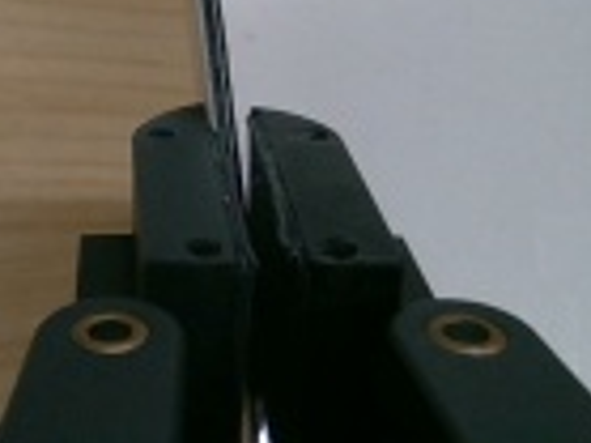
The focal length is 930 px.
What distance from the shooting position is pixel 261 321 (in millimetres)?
88

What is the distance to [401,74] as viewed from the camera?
6.34 inches

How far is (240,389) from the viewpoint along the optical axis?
8.0 cm

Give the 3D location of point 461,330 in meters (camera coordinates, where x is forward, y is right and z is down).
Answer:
(0.077, 0.013, 0.008)

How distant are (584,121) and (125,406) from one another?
0.427ft

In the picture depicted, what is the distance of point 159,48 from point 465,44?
6.9cm

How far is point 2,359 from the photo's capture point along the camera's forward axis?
0.482ft

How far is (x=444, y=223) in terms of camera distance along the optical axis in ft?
0.501

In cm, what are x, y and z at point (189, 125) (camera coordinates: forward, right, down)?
(10.6, -1.2, -1.1)

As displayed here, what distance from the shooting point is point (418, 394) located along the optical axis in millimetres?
69

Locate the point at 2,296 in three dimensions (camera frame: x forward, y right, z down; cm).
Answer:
(15.2, -5.0, 1.3)

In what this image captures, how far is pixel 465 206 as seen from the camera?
0.156m

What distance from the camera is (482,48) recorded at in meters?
0.170

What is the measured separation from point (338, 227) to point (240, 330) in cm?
1.4

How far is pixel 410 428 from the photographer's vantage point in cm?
7.1
